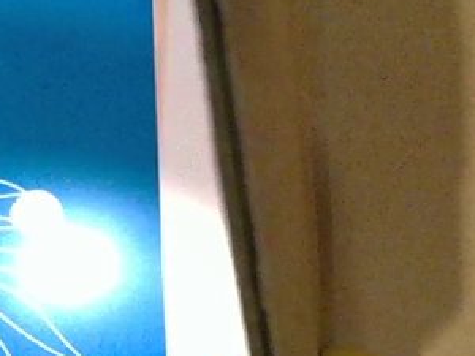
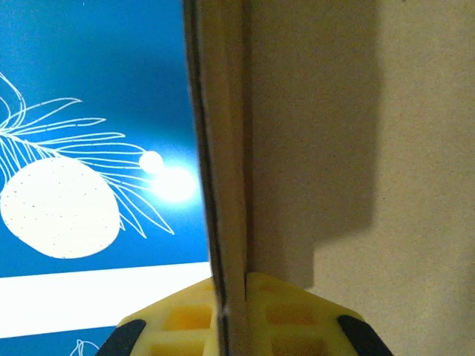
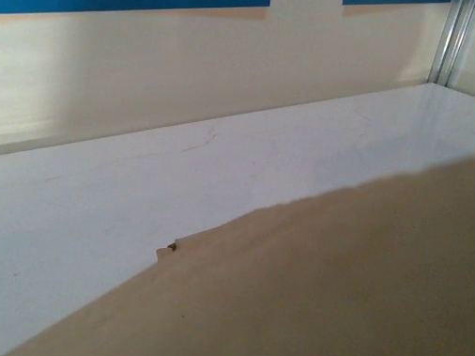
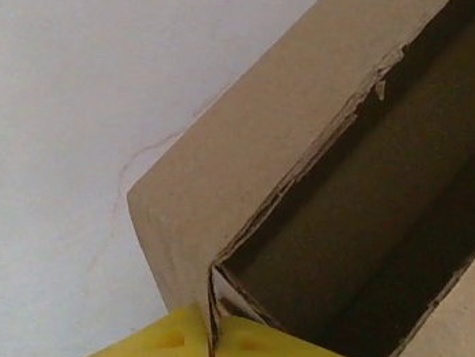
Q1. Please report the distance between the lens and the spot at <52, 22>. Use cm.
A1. The camera is 28.1 cm from the spot at <52, 22>.

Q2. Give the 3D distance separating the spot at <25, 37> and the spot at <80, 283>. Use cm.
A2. Looks like 13.2 cm.

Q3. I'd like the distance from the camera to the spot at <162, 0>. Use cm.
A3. Estimated at 28.9 cm.

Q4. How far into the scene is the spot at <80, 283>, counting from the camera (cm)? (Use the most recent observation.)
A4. 26.0 cm or so.

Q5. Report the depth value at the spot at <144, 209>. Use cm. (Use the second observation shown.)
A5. Around 47.7 cm.

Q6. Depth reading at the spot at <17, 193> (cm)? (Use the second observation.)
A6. Close to 43.5 cm.

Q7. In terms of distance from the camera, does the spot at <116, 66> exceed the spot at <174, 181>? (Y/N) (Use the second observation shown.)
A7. N

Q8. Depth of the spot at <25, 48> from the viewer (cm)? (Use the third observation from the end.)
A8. About 37.7 cm from the camera.

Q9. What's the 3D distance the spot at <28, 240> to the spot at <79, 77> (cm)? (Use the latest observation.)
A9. It comes to 8.7 cm.

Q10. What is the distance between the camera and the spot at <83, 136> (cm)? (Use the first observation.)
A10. The depth is 46.4 cm.

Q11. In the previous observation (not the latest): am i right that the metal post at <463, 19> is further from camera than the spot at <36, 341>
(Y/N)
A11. Y

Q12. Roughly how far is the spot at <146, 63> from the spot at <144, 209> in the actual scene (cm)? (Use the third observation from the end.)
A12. Around 22.5 cm.

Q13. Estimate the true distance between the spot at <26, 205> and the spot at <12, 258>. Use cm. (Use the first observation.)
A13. Estimated: 4.2 cm.

